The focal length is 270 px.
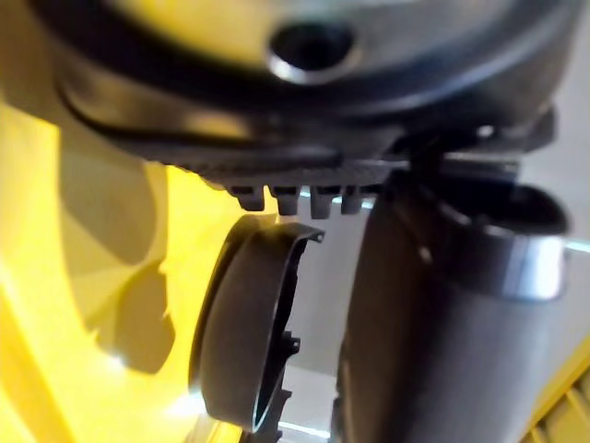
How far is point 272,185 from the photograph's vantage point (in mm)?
87

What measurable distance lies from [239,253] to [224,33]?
0.463ft

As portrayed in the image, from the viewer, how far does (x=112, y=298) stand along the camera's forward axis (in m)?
0.091

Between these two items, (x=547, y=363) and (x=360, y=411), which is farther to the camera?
(x=360, y=411)

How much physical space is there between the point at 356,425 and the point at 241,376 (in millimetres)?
113

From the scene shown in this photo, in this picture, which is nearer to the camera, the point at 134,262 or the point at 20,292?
the point at 20,292

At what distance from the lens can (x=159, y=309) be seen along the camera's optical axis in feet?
0.398

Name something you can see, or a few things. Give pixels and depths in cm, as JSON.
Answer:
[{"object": "housing", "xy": [244, 342], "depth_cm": 16.2}]

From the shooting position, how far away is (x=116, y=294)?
92mm

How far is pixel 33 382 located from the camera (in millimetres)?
71

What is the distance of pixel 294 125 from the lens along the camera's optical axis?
0.162 feet

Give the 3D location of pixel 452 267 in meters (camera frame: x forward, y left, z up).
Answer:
(0.043, -0.023, -0.005)

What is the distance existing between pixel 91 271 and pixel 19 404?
3.7 centimetres

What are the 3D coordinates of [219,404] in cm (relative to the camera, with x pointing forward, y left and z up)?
(17.3, 5.5, -10.5)

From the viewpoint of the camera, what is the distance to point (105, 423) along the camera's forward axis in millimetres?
104

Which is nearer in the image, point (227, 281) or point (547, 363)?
point (547, 363)

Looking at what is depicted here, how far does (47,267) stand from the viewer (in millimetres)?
66
